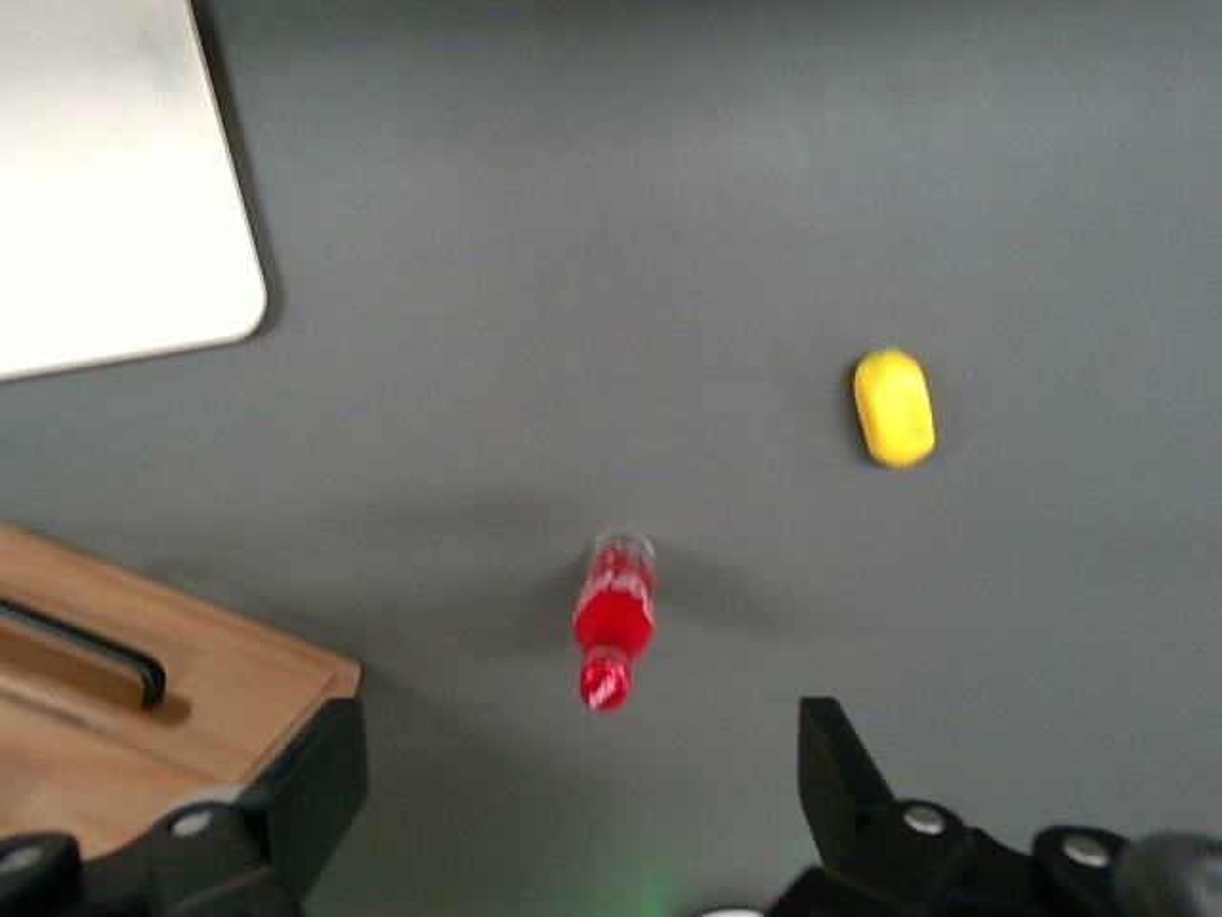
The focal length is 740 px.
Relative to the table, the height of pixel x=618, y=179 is 0.000 meters.
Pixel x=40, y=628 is 0.128 meters above the table.
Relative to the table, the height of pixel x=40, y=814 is 0.220 meters.
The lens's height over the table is 0.547 meters.
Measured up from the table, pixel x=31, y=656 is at 0.132 meters.
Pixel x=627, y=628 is 0.127 meters above the table.
